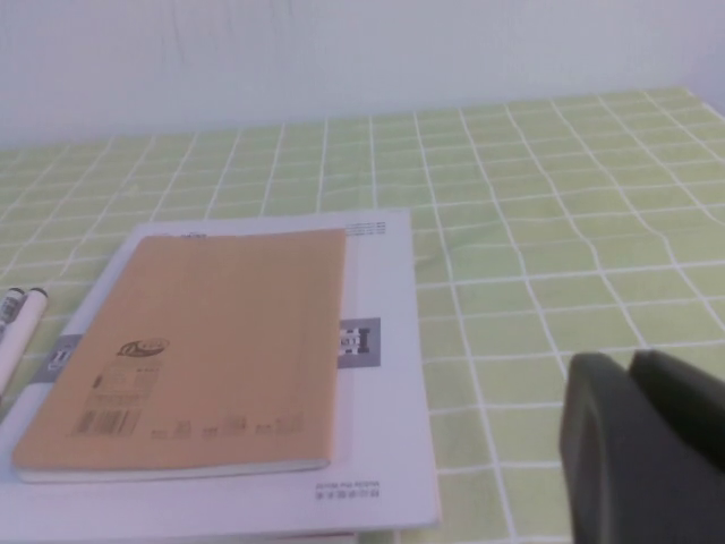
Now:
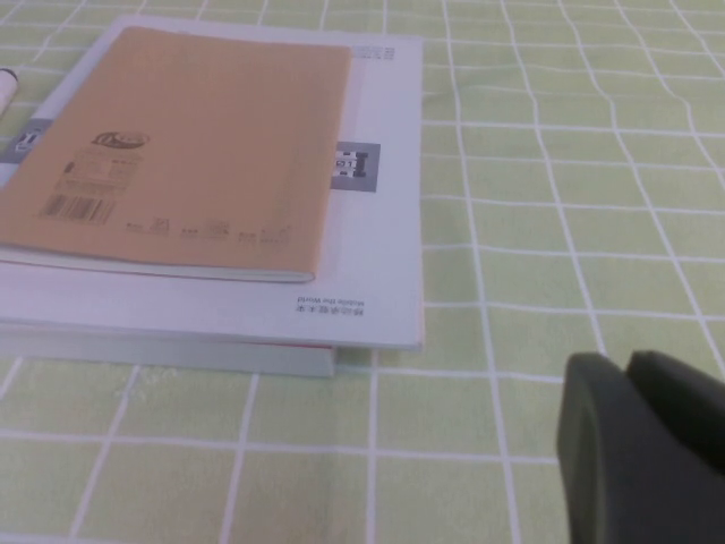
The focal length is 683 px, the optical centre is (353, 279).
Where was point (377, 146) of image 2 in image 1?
[378, 320]
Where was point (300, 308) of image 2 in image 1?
[319, 496]
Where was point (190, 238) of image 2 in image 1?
[211, 437]
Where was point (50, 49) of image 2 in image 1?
[76, 261]
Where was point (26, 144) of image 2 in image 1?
[58, 362]
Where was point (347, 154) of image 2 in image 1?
[350, 332]
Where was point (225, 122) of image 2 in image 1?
[237, 317]
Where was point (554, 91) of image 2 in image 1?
[537, 240]
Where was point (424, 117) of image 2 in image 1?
[419, 281]
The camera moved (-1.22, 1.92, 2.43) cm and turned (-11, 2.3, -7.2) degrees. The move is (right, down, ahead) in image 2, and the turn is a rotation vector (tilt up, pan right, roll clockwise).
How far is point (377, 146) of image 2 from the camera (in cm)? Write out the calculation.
Match in image 1: (378, 320)
Lens distortion: small
With the camera's turn undone = (378, 320) rotated by (11, -2.3, 7.2) degrees = (354, 190)
Parallax in y = 190 − 146 = 44 px
Pixels from centre = 190 − 279 = -89 px
Depth = (focal length × move down − pixels from centre × move ahead) / parallax = (683 × 1.92 − (-89) × 2.43) / 44 = (1311.36 − (-216.27)) / 44 = 1527.63 / 44 = 34.7 cm
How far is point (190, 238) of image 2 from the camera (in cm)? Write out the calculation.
Match in image 1: (211, 437)
Lens distortion: small
With the camera's turn undone = (211, 437) rotated by (11, -2.3, 7.2) degrees = (175, 284)
Parallax in y = 284 − 238 = 46 px
Pixels from centre = 284 − 279 = 5 px
Depth = (focal length × move down − pixels from centre × move ahead) / parallax = (683 × 1.92 − 5 × 2.43) / 46 = (1311.36 − 12.15) / 46 = 1299.21 / 46 = 28.2 cm
